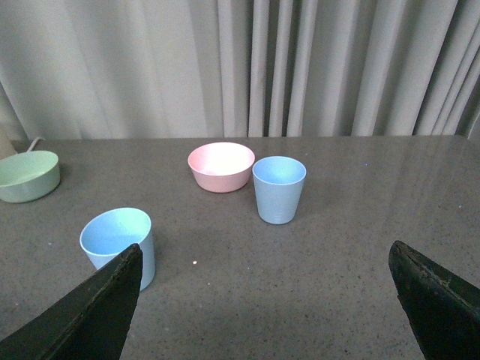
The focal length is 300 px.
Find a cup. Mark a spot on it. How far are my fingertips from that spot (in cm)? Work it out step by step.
Where the fingertips would meet: pixel (263, 250), depth: about 10.0 cm
Cup: pixel (279, 175), depth: about 46.5 cm
Ahead = object depth - fingertip depth = 46.5 - 10.0 = 36.5 cm
Right of the fingertips: about 5.3 cm
Down from the fingertips: about -3.4 cm
Total distance = sqrt(ahead^2 + right^2 + down^2) = sqrt(36.5^2 + 5.3^2 + (-3.4)^2) = 37.0 cm
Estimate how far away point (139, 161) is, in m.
0.615
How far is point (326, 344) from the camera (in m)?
0.298
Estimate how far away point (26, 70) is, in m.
0.641
